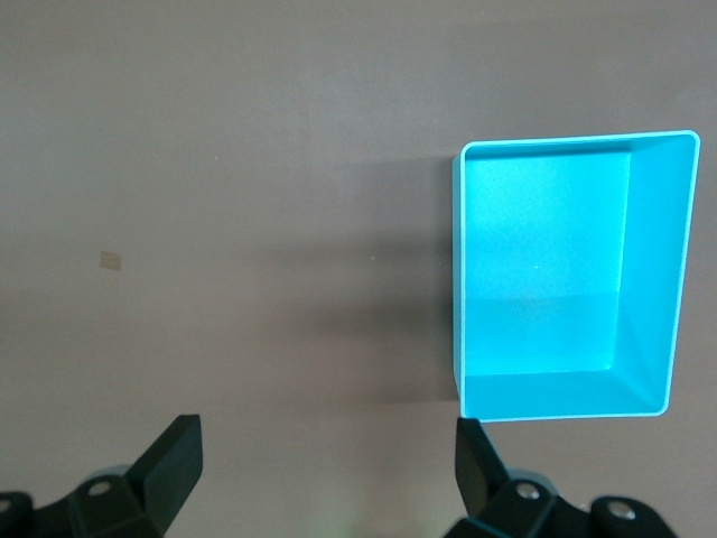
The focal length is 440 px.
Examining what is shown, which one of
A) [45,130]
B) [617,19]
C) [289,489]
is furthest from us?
[289,489]

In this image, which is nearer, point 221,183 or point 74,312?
point 221,183

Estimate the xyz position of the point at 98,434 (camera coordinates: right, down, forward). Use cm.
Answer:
(-39.3, 24.4, 64.1)

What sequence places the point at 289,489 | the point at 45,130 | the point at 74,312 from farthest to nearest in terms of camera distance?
the point at 289,489 → the point at 74,312 → the point at 45,130

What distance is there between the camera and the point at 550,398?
1.775ft

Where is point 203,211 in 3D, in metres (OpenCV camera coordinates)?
(-0.205, -0.077, 0.563)

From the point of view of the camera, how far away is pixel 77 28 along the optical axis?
1.697 ft

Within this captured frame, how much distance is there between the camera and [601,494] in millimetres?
643

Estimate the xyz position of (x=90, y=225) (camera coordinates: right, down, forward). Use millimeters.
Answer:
(-360, -60, 571)

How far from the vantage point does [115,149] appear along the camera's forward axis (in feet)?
1.798

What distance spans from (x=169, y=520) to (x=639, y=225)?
581 mm

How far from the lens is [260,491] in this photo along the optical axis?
0.656 m

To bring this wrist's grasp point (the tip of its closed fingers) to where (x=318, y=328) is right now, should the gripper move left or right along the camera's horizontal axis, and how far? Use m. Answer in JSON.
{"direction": "left", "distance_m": 0.047}

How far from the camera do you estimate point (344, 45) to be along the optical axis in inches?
20.27

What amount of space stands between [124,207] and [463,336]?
0.459 meters

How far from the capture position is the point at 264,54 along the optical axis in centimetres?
51.9

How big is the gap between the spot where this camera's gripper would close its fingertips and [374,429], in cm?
49.6

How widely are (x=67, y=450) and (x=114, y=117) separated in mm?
495

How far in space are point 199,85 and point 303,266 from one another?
0.841 ft

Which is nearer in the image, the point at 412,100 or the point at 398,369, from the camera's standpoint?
the point at 412,100

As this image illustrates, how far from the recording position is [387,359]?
23.73 inches

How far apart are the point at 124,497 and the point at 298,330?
1.616 ft

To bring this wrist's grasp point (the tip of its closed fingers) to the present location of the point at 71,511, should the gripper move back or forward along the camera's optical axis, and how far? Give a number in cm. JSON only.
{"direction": "back", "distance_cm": 6.4}

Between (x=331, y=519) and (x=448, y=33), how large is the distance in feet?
2.295

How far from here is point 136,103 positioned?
53.5cm

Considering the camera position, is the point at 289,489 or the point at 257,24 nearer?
the point at 257,24

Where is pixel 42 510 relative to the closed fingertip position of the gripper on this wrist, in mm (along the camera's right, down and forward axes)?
(-68, -1, -57)
